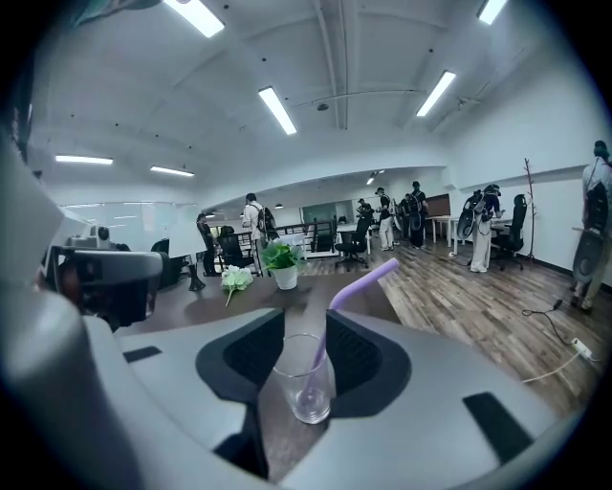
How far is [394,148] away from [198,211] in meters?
6.749

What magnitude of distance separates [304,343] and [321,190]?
4.874m

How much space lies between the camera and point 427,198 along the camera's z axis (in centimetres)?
389.3

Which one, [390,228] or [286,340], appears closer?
[286,340]

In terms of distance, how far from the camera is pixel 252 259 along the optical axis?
119.38 inches

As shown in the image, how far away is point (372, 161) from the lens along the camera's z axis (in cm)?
323.4

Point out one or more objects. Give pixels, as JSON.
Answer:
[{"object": "clear glass cup", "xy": [292, 383]}]

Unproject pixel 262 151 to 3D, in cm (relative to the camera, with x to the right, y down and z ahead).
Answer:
(-126.6, -265.6, 376.5)

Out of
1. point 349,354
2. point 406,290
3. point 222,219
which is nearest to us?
point 349,354

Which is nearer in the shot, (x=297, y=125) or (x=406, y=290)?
(x=406, y=290)

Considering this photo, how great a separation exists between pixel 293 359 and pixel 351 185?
4.969 metres

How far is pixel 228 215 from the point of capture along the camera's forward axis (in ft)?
19.183

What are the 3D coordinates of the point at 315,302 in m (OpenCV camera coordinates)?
(0.032, 0.204, 0.459)

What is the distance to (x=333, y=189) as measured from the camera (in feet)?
15.180

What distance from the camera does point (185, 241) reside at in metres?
0.617

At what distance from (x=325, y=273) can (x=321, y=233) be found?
217.0 centimetres

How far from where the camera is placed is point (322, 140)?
133.11 inches

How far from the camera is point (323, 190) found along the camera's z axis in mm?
4708
